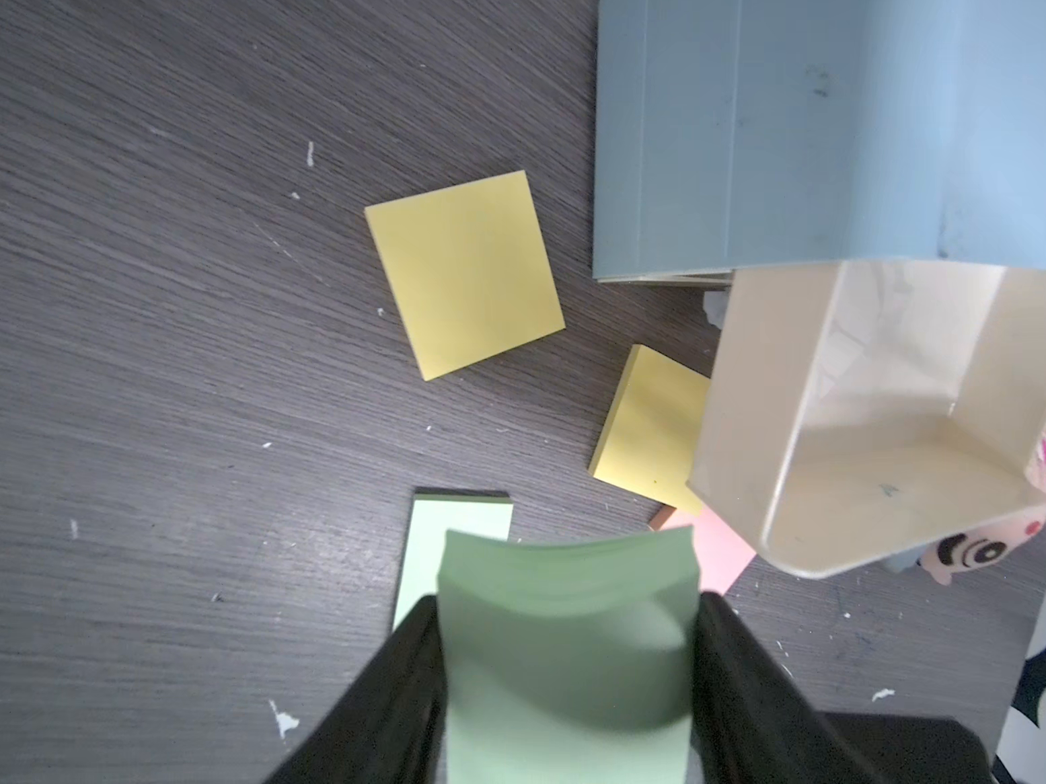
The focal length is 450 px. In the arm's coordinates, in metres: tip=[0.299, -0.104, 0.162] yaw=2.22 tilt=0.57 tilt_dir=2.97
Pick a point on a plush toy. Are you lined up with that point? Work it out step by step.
Plush toy: pixel (973, 550)
Spot straight below the gripper: (559, 620)
Offset right in the picture ≈ 0.346 m
Offset up in the picture ≈ -0.092 m (measured parallel to the ground, though from here the point appears above the landing spot)
Picture right, in the arm's axes = (cos(yaw), sin(yaw)) = (cos(2.22), sin(2.22)) = (-0.605, 0.797)
Picture up, in the arm's axes = (-sin(yaw), cos(yaw)) = (-0.797, -0.605)
Move = offset right × picture right + offset up × picture up = 0.346 × (-0.605, 0.797) + (-0.092) × (-0.797, -0.605) = (-0.136, 0.331) m
New position = tip + move = (0.299, -0.104) + (-0.136, 0.331) = (0.163, 0.227) m
Distance to move = √((-0.136)² + 0.331²) = 0.358 m
Lined up (within 0.02 m)? 0.358 ≥ 0.02, so no
